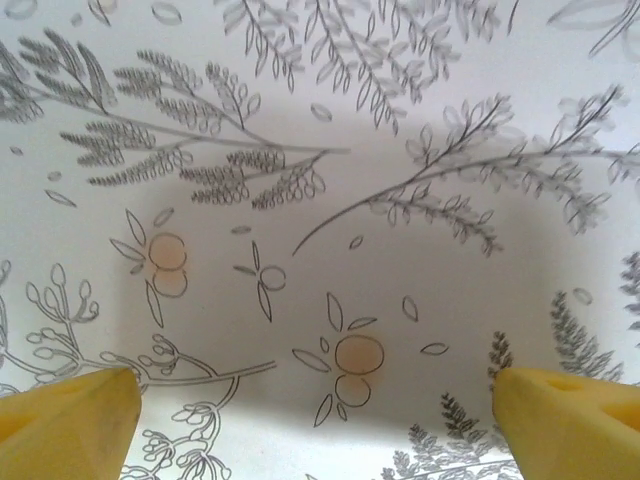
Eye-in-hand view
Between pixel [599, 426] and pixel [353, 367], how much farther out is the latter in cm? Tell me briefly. 4 centimetres farther.
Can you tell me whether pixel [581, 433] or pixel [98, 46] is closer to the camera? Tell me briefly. Pixel [581, 433] is nearer the lens.
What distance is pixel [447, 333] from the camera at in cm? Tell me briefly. Roughly 10 centimetres.
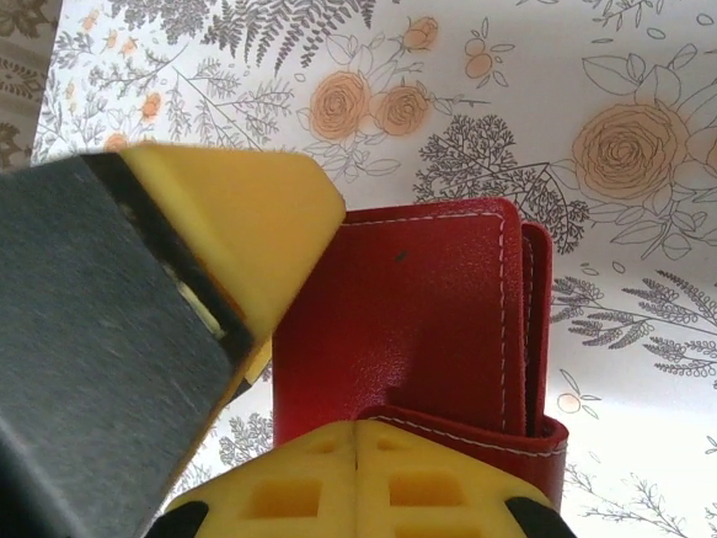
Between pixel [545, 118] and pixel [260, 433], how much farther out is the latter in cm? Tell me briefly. 7 centimetres farther.
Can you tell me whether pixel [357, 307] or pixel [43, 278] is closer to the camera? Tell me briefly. Pixel [43, 278] is nearer the lens.
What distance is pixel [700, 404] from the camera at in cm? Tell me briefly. Roughly 17 centimetres.
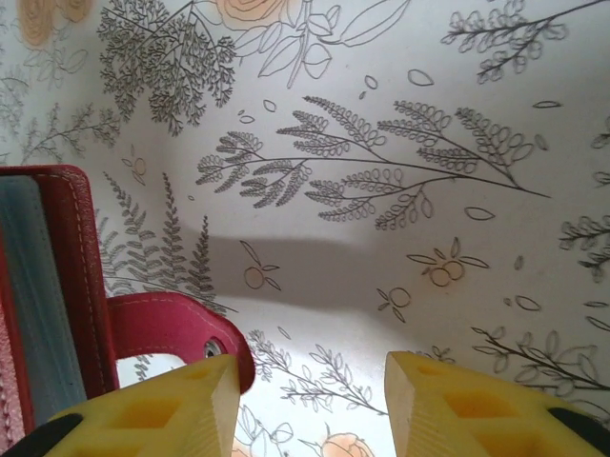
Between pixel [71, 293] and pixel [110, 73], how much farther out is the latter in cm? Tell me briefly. 7 centimetres farther.
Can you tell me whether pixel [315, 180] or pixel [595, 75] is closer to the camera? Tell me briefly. Pixel [595, 75] is nearer the lens.
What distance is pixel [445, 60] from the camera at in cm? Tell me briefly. Roughly 9 centimetres.
